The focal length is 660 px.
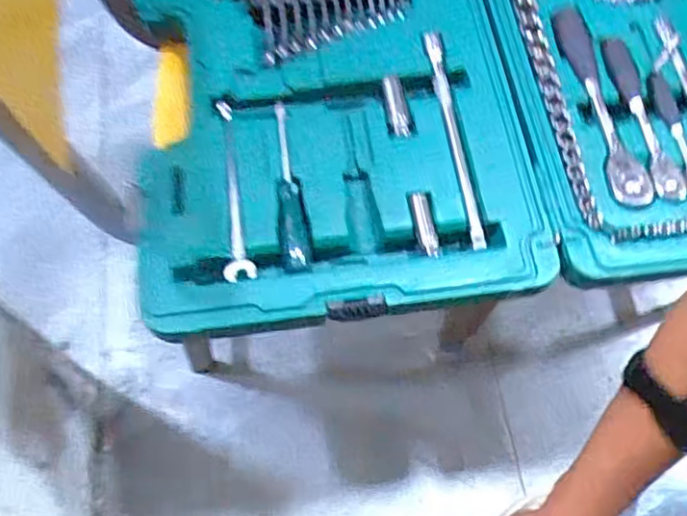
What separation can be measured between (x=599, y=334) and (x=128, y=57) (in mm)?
947

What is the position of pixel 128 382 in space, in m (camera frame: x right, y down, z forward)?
(-0.323, 0.187, 0.996)

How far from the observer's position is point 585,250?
1.989 feet

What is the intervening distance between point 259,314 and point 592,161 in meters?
0.353

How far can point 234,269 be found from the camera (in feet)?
1.995

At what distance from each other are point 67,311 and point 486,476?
68.1cm

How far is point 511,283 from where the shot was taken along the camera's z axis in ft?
1.937

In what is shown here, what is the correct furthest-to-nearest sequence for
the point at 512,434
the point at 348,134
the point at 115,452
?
the point at 512,434 > the point at 115,452 > the point at 348,134

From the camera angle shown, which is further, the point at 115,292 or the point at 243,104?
the point at 115,292

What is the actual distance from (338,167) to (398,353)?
0.445 meters

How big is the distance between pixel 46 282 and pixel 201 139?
20.04 inches

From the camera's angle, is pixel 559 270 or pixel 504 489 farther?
pixel 504 489

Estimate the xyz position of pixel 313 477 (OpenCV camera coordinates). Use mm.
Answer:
(-43, 315, 951)

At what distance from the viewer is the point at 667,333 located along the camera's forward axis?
41.1 centimetres

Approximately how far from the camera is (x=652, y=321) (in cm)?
107.1

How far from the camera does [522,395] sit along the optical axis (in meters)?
1.029

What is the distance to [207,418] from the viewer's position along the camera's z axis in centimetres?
97.6

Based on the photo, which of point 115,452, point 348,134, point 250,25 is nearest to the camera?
point 348,134

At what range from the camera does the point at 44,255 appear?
103.6cm

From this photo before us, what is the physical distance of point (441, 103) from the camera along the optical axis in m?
0.680

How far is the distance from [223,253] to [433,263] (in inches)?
7.59

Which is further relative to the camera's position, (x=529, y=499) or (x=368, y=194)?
(x=529, y=499)

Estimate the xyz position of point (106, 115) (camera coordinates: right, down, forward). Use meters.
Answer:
(-0.432, -0.260, 1.208)
